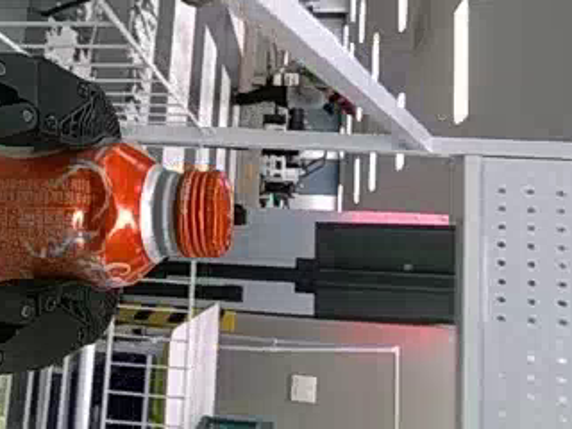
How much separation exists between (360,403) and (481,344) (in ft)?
5.79

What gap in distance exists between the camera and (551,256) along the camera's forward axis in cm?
35.3

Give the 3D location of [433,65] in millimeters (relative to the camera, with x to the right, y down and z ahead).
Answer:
(1701, -1738, 4616)

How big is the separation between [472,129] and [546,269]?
11.940 feet

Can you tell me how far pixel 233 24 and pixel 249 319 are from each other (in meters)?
4.62

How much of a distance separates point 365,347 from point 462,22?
11.423 feet

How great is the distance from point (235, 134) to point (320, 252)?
3.194 ft

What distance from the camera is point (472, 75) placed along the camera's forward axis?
367.5 centimetres

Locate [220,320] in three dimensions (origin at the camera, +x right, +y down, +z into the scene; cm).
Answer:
(-33.1, 53.4, 192.6)

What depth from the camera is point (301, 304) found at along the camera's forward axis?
198.7 cm

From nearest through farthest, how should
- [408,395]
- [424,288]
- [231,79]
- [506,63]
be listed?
[424,288] < [408,395] < [506,63] < [231,79]

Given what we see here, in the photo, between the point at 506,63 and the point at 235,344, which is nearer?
the point at 235,344

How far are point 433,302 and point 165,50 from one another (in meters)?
2.54

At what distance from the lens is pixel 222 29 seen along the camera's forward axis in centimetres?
467.3

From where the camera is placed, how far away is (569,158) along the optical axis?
1.181ft

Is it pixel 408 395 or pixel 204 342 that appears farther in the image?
pixel 408 395

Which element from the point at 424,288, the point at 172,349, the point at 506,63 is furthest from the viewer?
the point at 506,63

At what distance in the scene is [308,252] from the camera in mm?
1957

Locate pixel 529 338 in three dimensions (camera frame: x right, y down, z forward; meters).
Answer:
(0.208, 0.107, 0.347)

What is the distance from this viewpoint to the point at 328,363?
6.339 feet

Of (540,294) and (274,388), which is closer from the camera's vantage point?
(540,294)

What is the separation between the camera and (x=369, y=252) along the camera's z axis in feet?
4.28

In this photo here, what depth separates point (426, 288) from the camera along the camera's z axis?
4.080 ft
